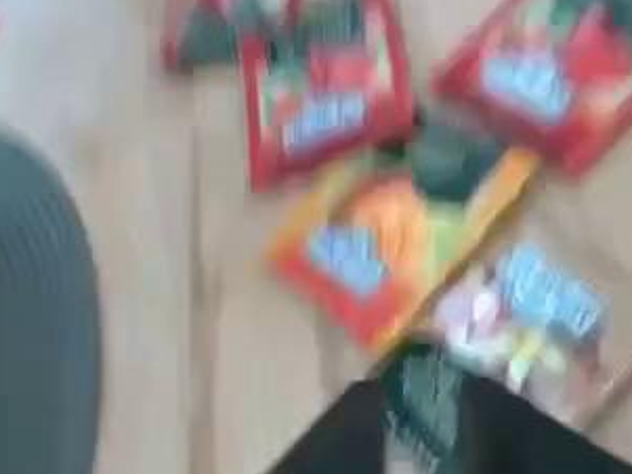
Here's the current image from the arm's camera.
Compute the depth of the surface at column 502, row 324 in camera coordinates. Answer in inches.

7 in

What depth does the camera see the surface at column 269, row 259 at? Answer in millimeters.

228 mm

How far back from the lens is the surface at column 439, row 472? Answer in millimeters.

170 mm

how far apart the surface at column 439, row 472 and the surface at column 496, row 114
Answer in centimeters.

11 cm

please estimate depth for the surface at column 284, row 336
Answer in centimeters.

21 cm

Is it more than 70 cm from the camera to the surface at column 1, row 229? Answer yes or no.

No

